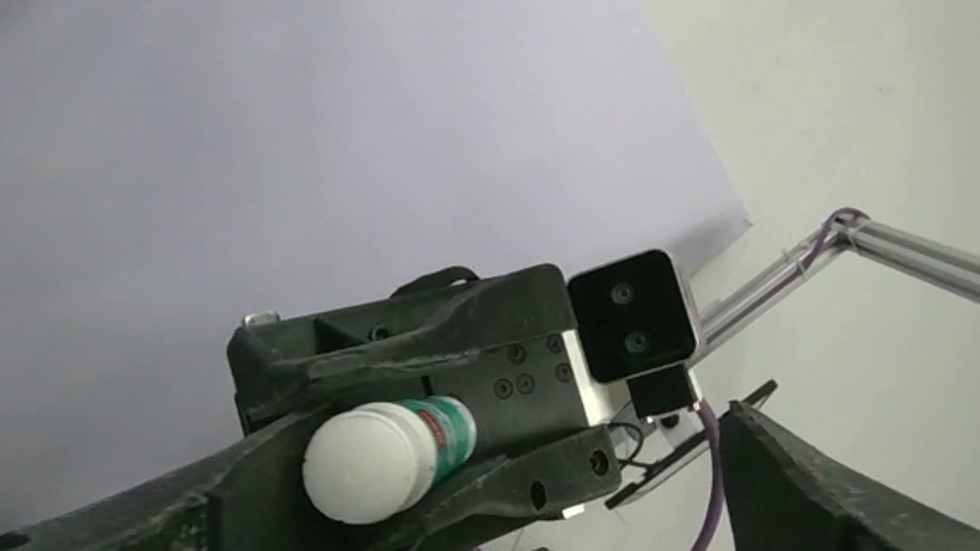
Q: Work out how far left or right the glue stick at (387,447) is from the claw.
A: For the fingers to line up with the glue stick at (387,447), the hand should shift 0.9in left.
